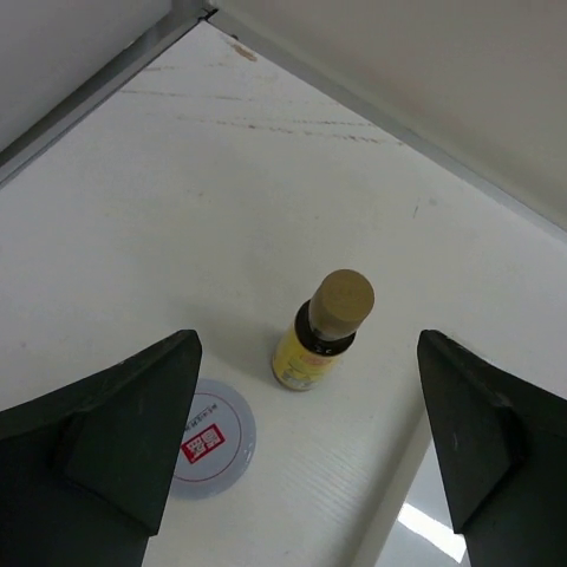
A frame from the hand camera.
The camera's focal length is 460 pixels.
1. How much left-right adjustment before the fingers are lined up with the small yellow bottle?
0.008 m right.
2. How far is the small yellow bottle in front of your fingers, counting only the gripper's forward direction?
~0.051 m.
